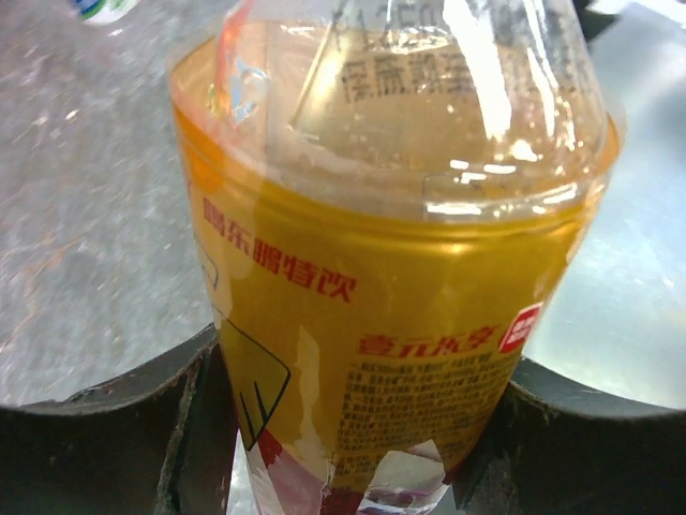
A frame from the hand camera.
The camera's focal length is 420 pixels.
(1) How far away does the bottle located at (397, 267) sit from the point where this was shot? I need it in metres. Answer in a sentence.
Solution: The camera is 0.058 metres from the bottle located at (397, 267).
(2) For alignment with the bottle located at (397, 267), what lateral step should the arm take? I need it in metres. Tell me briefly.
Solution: Should be 0.008 metres right.
